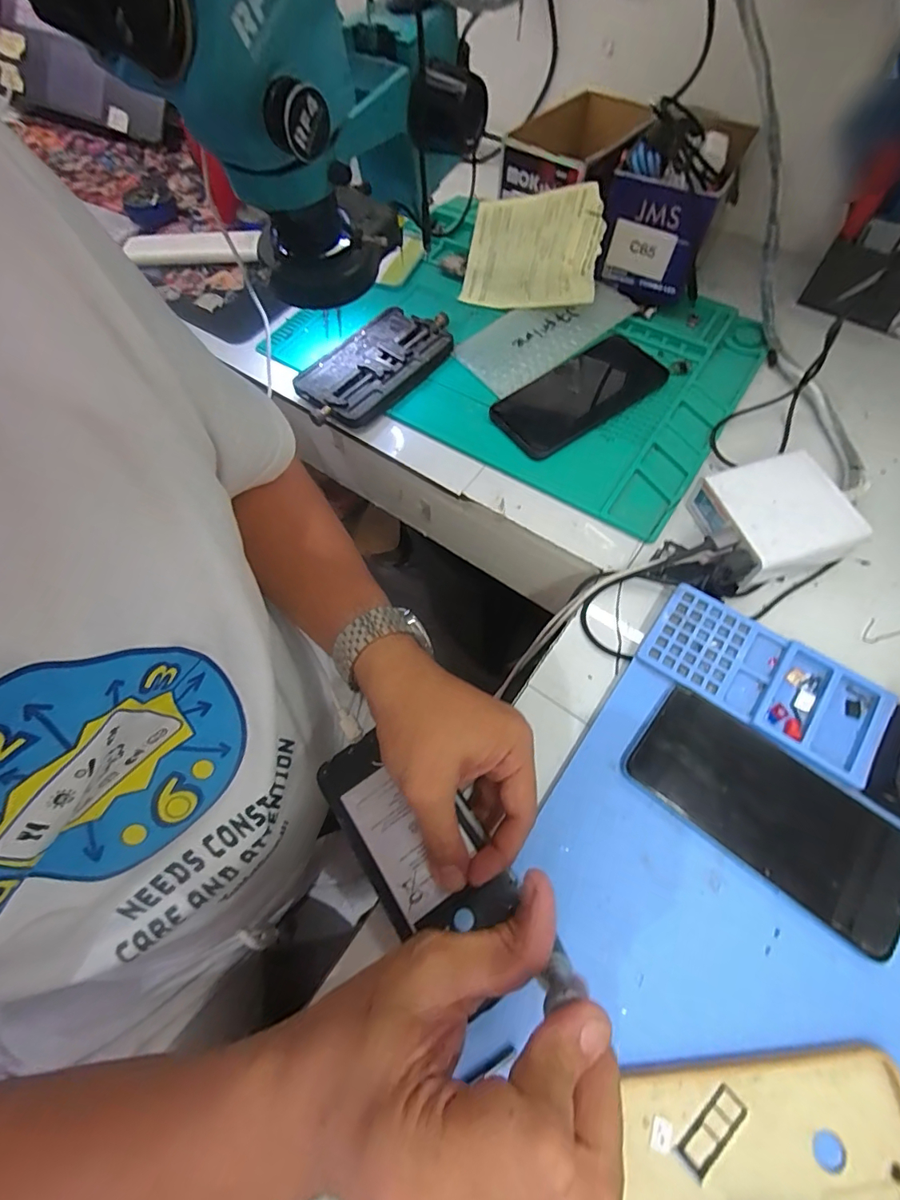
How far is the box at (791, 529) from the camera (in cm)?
38.4
